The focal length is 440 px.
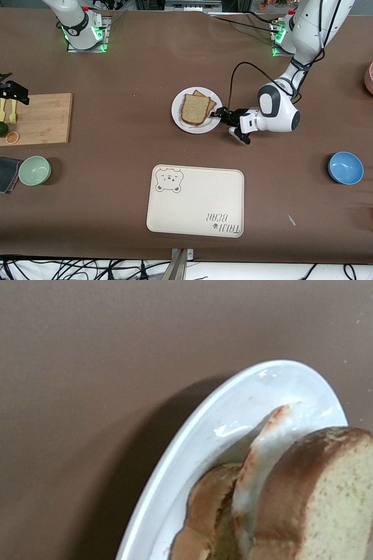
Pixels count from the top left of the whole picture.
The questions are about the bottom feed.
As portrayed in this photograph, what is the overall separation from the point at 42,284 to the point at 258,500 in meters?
0.101

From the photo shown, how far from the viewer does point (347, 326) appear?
33.8cm

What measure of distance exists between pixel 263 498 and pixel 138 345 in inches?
2.90

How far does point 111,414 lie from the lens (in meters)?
0.161

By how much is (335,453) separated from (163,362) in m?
0.076

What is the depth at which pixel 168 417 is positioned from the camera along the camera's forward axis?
7.33 inches

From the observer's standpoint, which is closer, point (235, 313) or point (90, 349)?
point (90, 349)

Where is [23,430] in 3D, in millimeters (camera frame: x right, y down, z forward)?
(-50, 3, 134)

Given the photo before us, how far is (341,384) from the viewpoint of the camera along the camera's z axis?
1.113 feet

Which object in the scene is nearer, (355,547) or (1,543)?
(1,543)

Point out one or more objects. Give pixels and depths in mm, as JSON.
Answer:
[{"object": "top slice", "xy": [316, 539], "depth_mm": 151}, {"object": "plate", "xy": [157, 528], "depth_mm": 135}]

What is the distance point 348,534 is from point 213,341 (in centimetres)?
10.4

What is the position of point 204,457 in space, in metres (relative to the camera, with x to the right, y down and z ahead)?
(0.007, 0.014, 0.165)

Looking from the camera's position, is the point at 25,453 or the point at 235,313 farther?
the point at 235,313

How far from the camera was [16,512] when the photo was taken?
0.434ft

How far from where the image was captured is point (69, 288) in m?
0.147

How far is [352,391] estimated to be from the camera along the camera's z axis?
0.358m

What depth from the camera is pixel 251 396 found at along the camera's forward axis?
17.4 centimetres
